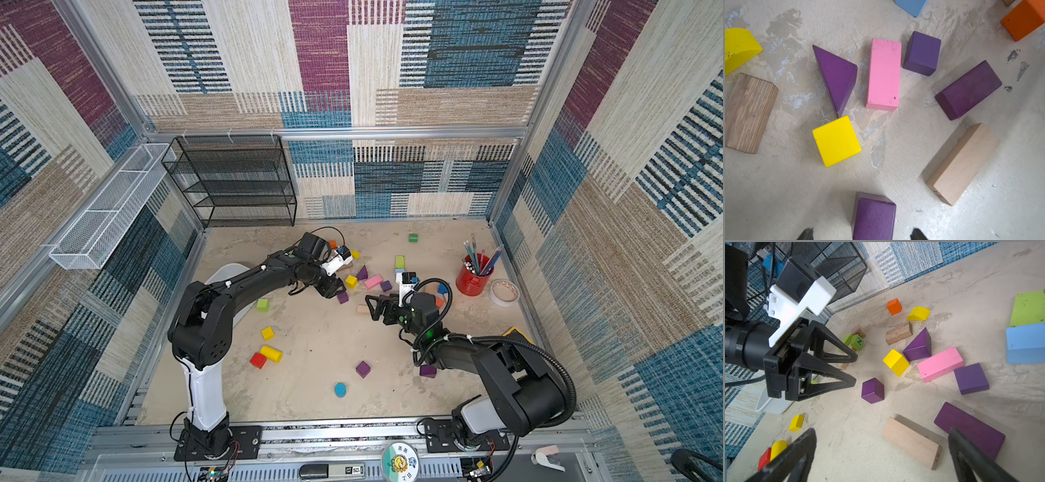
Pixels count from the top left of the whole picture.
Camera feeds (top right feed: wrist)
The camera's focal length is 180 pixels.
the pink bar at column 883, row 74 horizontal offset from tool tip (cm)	1.9 to the right
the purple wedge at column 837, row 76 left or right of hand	left
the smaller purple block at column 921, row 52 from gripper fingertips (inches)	6.1
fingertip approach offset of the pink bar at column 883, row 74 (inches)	4.1
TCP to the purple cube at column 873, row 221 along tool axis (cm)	2.7
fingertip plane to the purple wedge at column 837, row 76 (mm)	84
